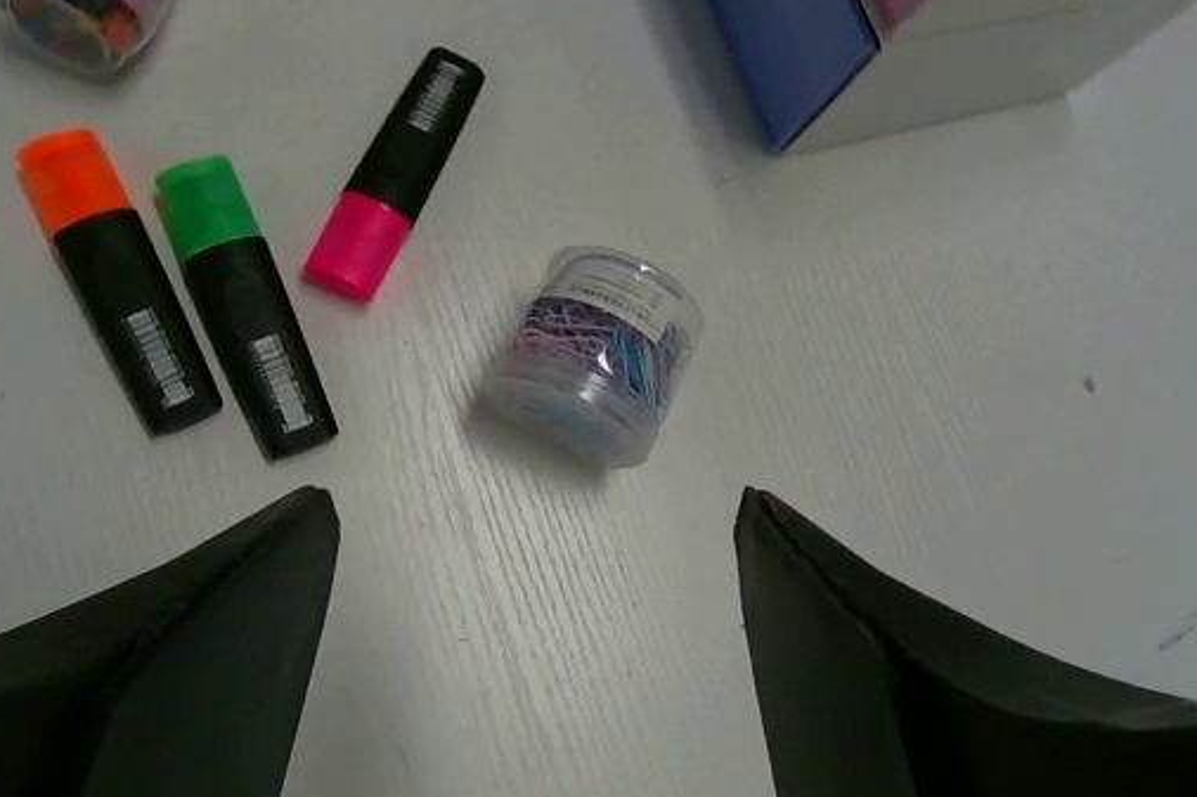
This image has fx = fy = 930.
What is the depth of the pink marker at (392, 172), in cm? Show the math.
Actual span ≈ 2.6 cm
Edges: (365, 158), (429, 193)
Span in pixels = sqrt((429 - 365)^2 + (193 - 158)^2) = 73 px
Distance from the camera = focal length * actual span / span in pixels = 930 * 2.6 / 73 = 33.1 cm
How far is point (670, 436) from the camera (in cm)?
34.9
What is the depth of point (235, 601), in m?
0.106
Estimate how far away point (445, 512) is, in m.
0.321
